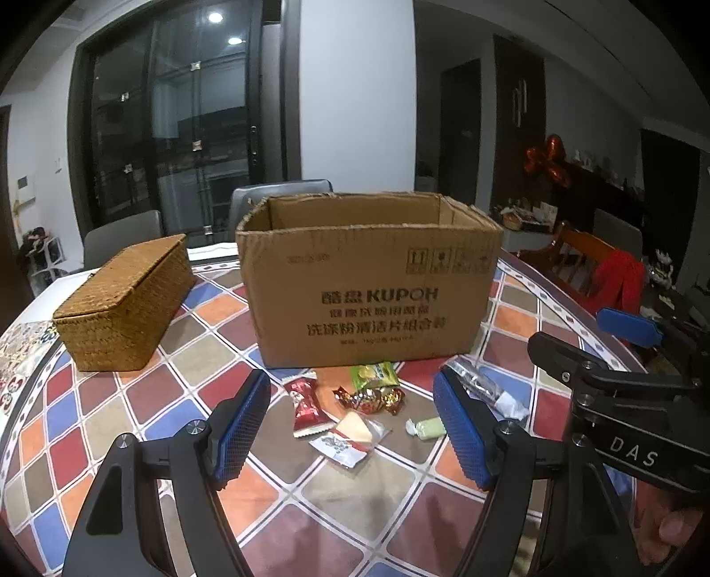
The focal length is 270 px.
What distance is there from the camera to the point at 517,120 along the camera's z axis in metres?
1.735

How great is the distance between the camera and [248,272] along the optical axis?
0.213 meters

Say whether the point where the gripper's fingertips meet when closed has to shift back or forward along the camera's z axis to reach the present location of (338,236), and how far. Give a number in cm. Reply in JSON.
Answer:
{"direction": "forward", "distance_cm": 7.2}

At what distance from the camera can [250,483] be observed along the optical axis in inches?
6.68

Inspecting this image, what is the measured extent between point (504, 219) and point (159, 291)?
7.981 feet

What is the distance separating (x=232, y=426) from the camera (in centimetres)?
7.7

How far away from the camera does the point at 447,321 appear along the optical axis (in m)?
0.260

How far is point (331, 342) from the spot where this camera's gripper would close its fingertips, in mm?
133

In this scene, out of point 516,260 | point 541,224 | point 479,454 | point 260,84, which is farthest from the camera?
point 541,224

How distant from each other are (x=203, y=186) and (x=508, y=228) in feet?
7.578

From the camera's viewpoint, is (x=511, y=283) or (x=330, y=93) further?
(x=330, y=93)

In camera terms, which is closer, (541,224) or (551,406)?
(551,406)

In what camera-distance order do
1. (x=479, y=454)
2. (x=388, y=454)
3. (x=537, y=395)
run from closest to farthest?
1. (x=479, y=454)
2. (x=388, y=454)
3. (x=537, y=395)

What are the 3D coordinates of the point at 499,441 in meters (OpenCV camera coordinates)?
(0.047, 0.044, 0.069)

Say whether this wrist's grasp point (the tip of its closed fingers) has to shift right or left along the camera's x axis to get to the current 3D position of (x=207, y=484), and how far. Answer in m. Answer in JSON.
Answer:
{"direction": "left", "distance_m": 0.038}

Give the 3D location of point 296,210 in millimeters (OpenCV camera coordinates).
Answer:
(-70, -116, 328)

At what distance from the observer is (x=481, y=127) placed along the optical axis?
2.096 metres

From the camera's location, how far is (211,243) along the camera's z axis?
4.851 ft

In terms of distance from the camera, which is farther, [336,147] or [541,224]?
[541,224]

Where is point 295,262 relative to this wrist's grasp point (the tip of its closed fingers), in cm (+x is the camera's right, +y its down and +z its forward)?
(-4.4, -6.6, 8.1)

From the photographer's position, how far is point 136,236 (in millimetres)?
659

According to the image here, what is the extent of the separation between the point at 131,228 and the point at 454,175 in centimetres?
326.3

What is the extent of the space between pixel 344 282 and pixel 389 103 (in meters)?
1.349

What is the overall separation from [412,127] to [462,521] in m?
1.527

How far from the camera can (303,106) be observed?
1074 mm

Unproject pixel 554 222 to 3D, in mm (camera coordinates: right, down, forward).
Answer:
(2037, -795, 2096)

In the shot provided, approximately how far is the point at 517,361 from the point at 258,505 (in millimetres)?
308
